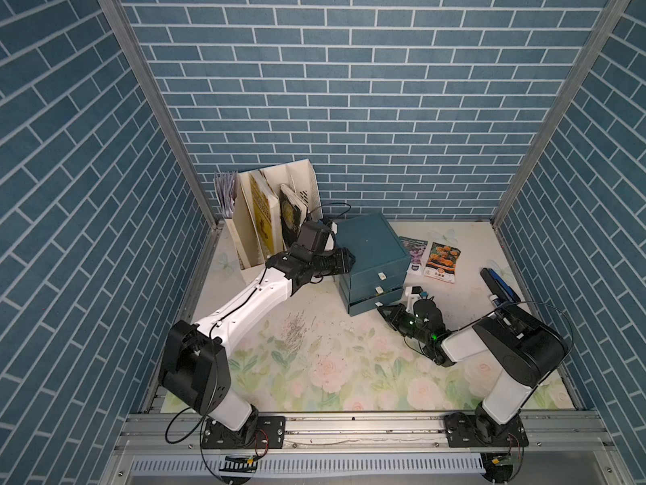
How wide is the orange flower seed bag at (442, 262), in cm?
11.3
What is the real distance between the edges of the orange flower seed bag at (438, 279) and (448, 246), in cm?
15.4
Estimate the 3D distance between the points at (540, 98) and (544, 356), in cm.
80.1
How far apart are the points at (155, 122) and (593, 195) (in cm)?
126.6
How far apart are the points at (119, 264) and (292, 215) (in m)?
0.500
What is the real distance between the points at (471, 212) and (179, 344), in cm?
116.8
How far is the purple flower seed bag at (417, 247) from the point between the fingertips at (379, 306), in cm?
32.1
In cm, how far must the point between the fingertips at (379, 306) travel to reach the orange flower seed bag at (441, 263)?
32.2
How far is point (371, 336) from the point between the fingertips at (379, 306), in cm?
9.2
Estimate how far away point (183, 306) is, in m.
1.040
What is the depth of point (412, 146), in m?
1.018
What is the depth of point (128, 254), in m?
0.780
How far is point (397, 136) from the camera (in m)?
0.988
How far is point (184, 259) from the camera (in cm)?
106.1
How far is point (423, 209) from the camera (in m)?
1.243
